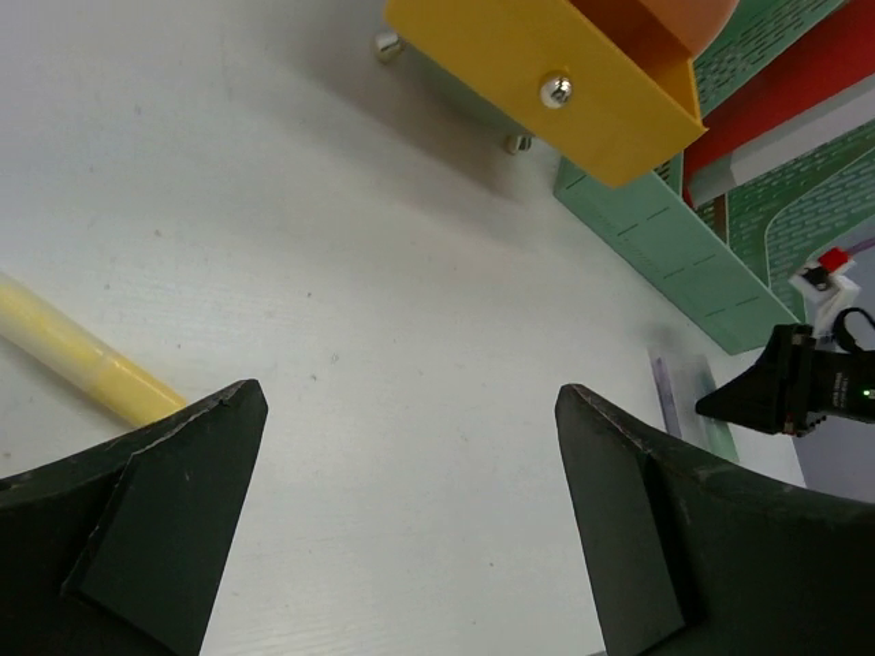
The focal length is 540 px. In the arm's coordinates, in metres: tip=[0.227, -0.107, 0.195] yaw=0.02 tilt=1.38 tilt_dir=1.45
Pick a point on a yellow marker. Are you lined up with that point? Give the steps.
Yellow marker: at (34, 327)
Spot straight below the gripper: (217, 485)
Error right in the picture ~ -0.098 m
Error up in the picture ~ 0.059 m
Picture right, in the arm's axes = (cos(yaw), sin(yaw)) = (cos(0.02), sin(0.02)) = (1.000, 0.020)
Picture up, in the arm's axes = (-sin(yaw), cos(yaw)) = (-0.020, 1.000)
Move = error right * picture right + error up * picture up = -0.098 * (1.000, 0.020) + 0.059 * (-0.020, 1.000) = (-0.099, 0.057) m
Target = tip + move = (0.227, -0.107) + (-0.099, 0.057) = (0.128, -0.050) m
Distance to move = sqrt((-0.099)**2 + 0.057**2) = 0.114 m
Lined up (within 0.02 m)? 0.114 >= 0.02, so no
